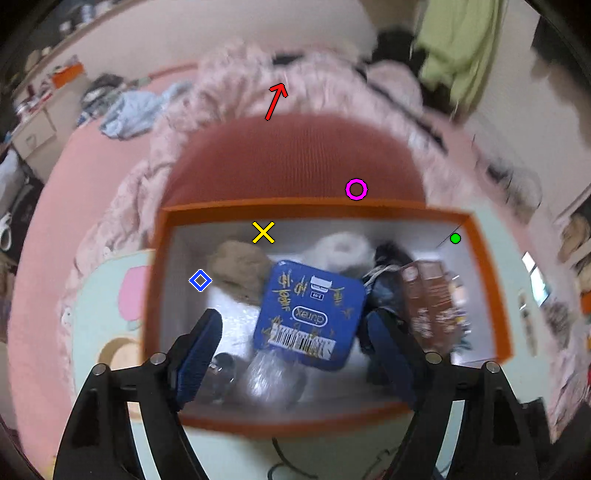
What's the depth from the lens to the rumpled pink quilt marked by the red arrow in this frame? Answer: 39.2 cm.
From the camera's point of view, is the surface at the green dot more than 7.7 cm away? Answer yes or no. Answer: Yes.
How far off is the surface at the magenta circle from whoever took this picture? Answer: 20.3 cm.
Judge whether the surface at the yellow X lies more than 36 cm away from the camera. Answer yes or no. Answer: No.
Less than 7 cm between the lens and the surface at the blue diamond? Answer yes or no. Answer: No.
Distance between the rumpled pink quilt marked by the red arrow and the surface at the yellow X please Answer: 41.3 cm.
